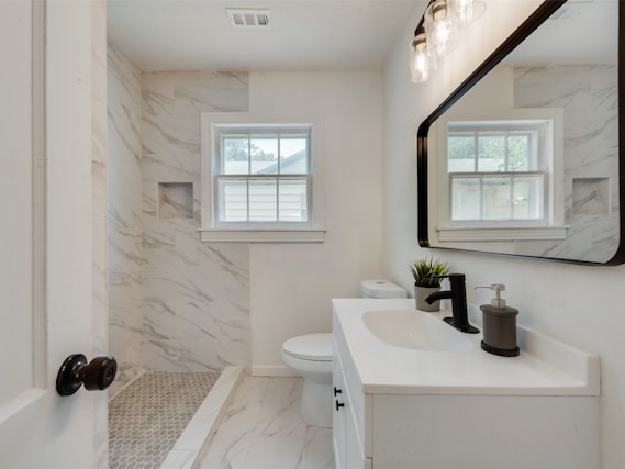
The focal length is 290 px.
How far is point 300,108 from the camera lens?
222 cm

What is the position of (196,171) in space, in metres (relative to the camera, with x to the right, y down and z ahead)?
(-0.90, -0.48, 2.23)

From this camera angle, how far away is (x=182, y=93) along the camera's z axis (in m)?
2.21

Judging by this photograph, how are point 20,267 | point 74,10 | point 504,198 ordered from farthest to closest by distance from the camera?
point 504,198 → point 74,10 → point 20,267

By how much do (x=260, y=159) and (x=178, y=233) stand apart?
856mm

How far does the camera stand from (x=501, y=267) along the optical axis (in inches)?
35.3

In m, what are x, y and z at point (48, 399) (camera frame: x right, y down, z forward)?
(-0.37, 0.23, 0.40)

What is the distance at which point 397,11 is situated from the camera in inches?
64.3

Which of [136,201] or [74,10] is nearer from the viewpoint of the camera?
[74,10]

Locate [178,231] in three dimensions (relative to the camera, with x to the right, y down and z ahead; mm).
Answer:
(-1031, -25, 2220)

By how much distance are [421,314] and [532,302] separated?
43 cm

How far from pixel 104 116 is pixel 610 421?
1198 mm

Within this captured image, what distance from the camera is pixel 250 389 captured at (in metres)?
2.00

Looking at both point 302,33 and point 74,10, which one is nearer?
point 74,10

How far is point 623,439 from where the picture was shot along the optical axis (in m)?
0.56

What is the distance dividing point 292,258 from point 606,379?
1.79 metres

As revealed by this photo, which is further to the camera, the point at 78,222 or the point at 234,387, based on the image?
the point at 234,387

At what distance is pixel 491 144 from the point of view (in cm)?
95

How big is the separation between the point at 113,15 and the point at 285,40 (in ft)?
3.25

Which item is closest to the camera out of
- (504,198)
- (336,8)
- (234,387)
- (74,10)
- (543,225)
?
(74,10)

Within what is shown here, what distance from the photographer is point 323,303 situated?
2.21 meters

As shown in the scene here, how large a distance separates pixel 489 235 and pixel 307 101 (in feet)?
5.67

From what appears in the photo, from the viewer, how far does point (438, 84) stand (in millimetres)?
1285
